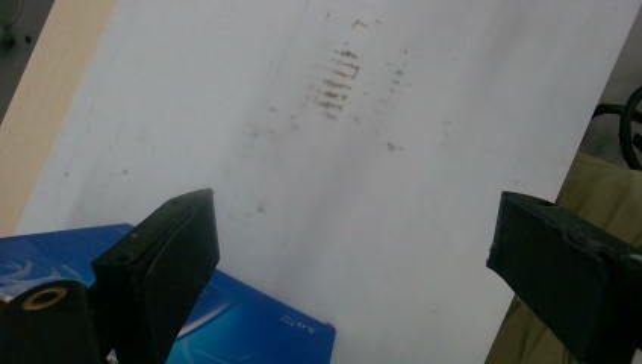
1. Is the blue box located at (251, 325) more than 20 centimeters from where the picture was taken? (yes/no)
yes
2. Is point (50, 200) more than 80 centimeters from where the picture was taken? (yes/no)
no
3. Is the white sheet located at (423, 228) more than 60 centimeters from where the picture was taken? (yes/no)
no
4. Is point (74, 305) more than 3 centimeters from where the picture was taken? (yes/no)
yes
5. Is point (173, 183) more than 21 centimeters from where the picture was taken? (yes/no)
yes
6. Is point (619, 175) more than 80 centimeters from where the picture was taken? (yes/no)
no
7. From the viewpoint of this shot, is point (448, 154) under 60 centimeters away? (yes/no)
yes
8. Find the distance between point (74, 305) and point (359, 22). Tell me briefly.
~34.1 centimeters
